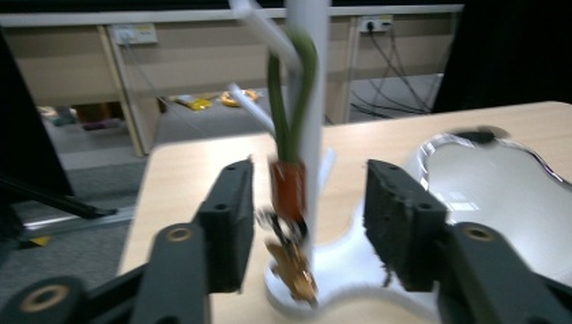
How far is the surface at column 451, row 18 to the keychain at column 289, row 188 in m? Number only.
2.00
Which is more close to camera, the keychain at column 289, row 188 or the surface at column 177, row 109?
keychain at column 289, row 188
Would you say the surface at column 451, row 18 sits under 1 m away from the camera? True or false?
False.
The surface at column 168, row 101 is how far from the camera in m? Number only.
2.14
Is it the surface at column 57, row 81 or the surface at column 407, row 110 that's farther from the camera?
surface at column 407, row 110
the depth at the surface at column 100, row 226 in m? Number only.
1.12
